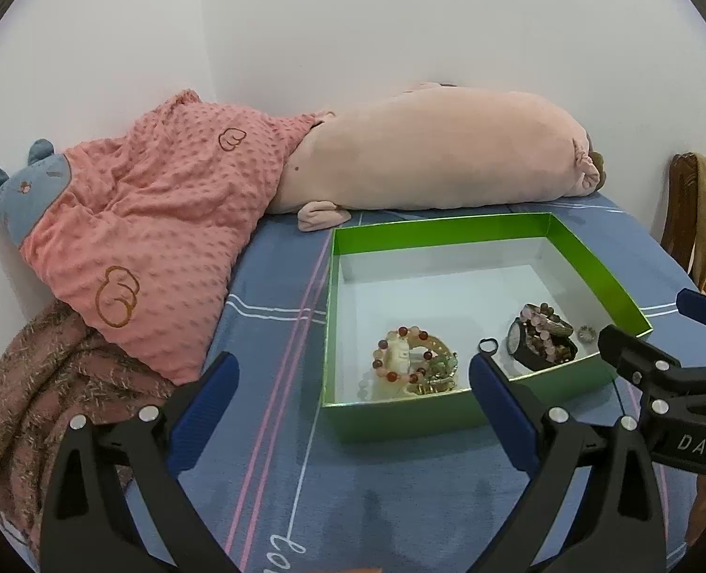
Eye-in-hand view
In this photo, of pixel (415, 303) and pixel (286, 420), the more distant one is pixel (415, 303).
The camera is separated from pixel (272, 387) by 25 cm.
The vector from pixel (227, 186) to pixel (286, 420) has a length of 33 cm.
